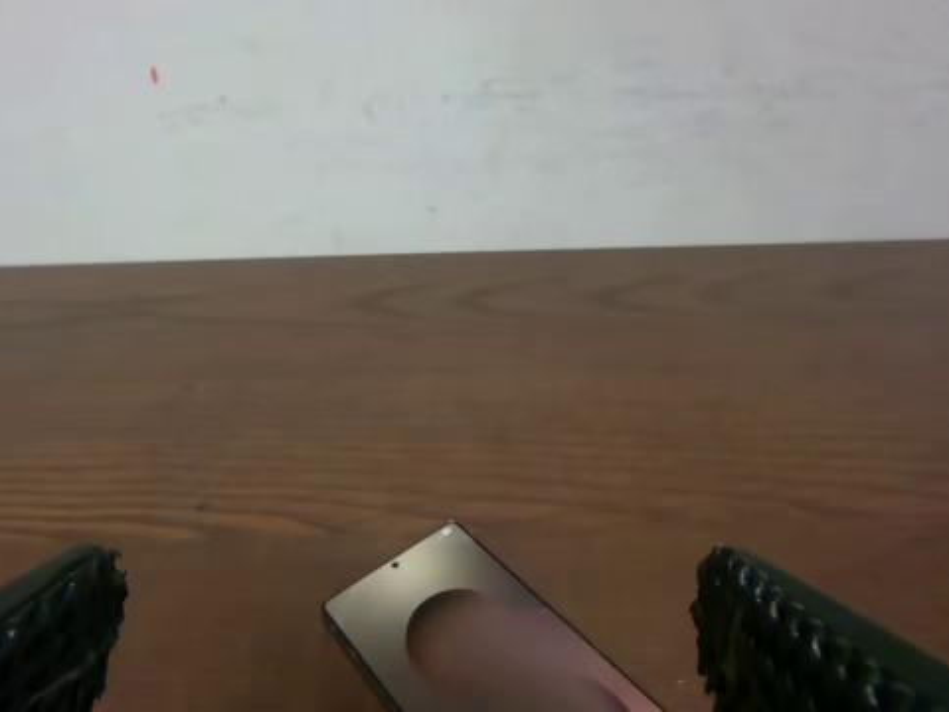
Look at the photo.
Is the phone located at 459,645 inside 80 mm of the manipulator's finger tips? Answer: no
